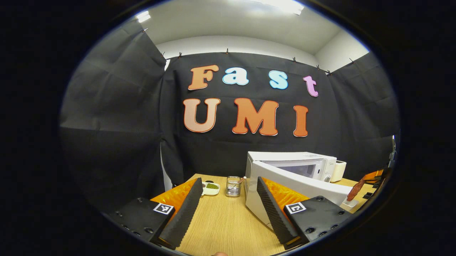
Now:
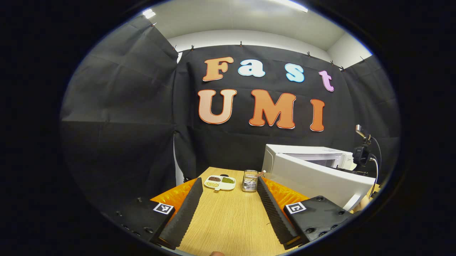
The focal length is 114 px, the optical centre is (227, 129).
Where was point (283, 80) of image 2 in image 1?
[266, 87]
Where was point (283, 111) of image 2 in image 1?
[265, 118]
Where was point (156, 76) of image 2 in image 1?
[144, 85]
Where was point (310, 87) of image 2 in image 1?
[293, 93]
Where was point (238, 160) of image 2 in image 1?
[223, 166]
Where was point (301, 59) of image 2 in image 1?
[286, 65]
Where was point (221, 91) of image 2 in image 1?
[205, 100]
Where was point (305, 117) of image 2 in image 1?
[288, 124]
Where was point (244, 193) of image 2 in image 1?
[228, 198]
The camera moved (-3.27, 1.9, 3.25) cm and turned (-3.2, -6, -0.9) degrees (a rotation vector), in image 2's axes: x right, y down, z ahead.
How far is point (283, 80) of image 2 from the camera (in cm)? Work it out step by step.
Same point in image 1: (266, 87)
Lens distortion: too large to triangulate
Estimated depth ~ 78.8 cm
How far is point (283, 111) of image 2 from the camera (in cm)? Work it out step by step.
Same point in image 1: (265, 118)
Lens distortion: too large to triangulate
Estimated depth ~ 78.1 cm
